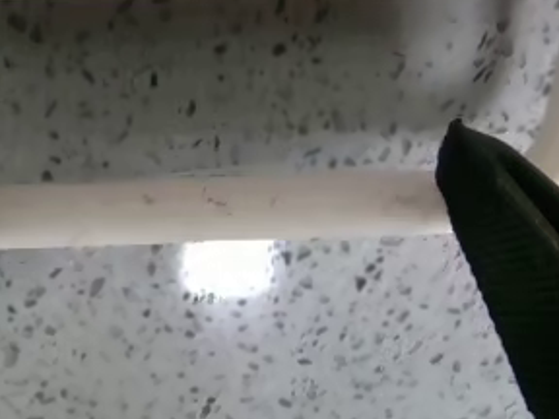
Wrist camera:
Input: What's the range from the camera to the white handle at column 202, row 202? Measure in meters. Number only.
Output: 0.127
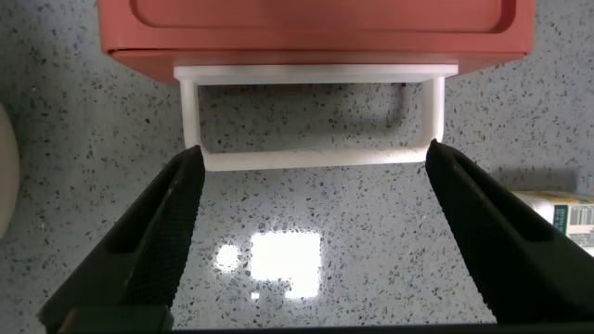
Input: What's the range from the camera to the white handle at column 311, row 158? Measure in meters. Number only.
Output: 0.168
